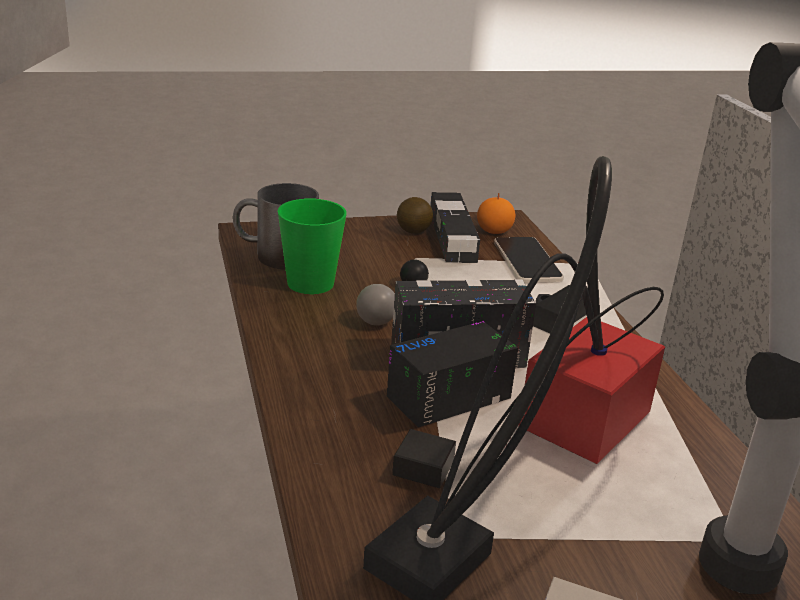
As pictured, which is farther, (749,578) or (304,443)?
(304,443)

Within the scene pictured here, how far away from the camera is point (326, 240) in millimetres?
1205

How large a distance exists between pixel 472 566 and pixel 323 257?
1.742ft

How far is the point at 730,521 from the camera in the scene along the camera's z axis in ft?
2.65

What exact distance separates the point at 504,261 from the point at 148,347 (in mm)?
1549

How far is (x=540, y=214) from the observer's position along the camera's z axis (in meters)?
3.72

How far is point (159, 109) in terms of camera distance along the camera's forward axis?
15.126 feet

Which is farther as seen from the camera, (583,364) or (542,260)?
(542,260)

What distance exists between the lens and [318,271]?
4.030ft

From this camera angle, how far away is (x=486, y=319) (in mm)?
1074

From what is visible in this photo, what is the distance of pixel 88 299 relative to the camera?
9.397 ft

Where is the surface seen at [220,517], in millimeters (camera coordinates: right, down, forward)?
(-397, 481, 2040)

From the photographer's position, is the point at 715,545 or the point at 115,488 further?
the point at 115,488

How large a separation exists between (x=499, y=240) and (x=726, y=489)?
23.32 inches

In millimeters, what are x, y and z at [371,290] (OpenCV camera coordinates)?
(-36, -12, 1159)

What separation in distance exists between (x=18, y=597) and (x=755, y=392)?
1560 mm

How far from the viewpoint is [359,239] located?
1.42 metres
